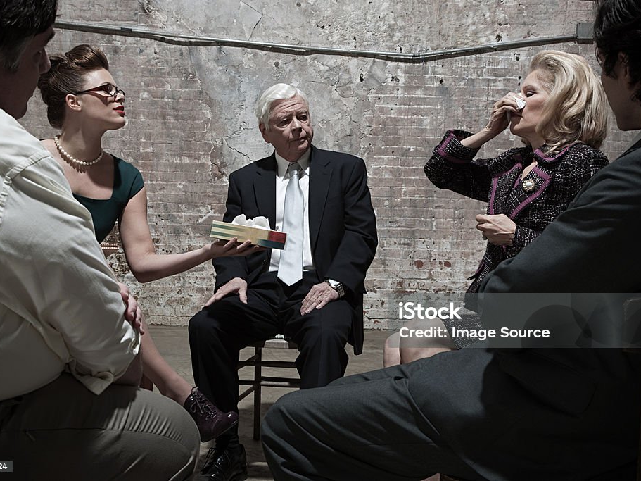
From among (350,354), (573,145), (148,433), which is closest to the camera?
(148,433)

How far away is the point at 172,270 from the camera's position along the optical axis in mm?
2797

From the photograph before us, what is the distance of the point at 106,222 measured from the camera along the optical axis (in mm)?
2840

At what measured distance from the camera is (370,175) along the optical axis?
5.92 meters

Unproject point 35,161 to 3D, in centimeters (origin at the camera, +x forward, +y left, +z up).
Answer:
(126, 53, 15)

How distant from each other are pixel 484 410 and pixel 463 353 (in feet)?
0.56

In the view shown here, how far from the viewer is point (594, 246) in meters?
1.37

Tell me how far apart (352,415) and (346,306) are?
1.43 m

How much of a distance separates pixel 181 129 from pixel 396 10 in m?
2.14

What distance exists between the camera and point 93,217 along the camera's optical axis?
2.77 metres

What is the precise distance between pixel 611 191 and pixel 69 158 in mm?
2206

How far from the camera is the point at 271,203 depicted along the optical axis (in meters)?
3.36

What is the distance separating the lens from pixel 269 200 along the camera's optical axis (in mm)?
3364

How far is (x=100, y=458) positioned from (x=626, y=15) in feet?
4.93

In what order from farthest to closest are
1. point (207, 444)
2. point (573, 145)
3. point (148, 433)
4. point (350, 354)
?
1. point (350, 354)
2. point (207, 444)
3. point (573, 145)
4. point (148, 433)

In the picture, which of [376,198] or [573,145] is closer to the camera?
[573,145]

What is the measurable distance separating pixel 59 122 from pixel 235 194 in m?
0.92

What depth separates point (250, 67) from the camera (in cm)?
587

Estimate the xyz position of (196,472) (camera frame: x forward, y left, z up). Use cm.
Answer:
(287, 53, -99)

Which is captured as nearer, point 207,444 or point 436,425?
point 436,425

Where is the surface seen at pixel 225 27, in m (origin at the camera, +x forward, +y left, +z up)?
(5.85, 0.82, 1.84)

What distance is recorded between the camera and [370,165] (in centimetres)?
592
